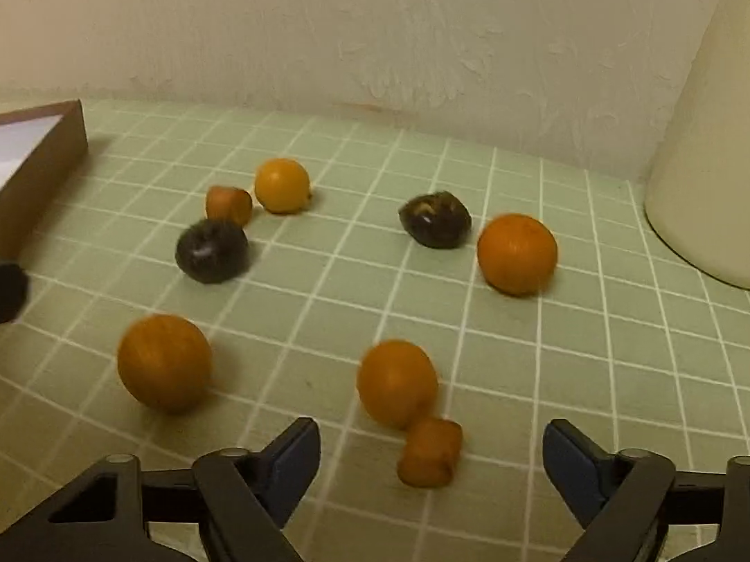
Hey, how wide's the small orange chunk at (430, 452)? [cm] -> 2.1 cm
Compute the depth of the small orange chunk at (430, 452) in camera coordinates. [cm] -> 18.0 cm
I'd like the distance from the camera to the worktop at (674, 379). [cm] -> 24.3 cm
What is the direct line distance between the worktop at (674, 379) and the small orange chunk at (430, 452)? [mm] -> 140 mm
